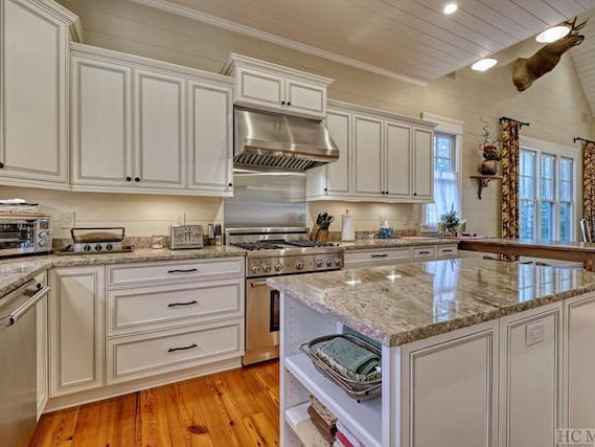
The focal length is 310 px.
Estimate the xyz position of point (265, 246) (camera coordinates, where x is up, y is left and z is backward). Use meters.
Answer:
(-0.20, 0.29, -2.75)

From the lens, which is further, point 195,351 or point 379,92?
point 379,92

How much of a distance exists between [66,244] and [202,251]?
3.39 feet

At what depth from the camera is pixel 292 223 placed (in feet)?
11.0

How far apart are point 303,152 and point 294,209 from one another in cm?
78

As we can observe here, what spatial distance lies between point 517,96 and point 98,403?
6.90 m

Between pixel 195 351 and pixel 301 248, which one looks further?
pixel 301 248

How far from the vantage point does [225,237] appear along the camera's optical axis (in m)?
2.91

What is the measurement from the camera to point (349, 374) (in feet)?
3.25

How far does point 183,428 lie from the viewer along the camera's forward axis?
176cm

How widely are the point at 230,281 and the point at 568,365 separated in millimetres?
1947

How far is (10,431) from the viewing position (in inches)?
48.7

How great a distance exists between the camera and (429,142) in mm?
3955

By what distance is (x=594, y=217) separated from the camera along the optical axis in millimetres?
6474

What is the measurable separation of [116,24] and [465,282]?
317 cm

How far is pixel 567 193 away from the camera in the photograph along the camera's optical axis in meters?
6.37

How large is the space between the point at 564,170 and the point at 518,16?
4.66 meters

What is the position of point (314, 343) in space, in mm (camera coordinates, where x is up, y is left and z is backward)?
(-472, -65, -1218)

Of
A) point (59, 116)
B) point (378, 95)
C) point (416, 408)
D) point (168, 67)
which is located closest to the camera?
point (416, 408)

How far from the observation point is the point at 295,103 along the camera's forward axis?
2885 millimetres

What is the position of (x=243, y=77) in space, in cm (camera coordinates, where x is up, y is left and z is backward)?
(124, 47, -264)

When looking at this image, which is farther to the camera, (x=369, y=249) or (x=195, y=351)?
(x=369, y=249)

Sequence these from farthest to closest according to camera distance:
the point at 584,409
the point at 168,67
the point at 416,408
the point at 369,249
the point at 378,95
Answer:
the point at 378,95 → the point at 369,249 → the point at 168,67 → the point at 584,409 → the point at 416,408
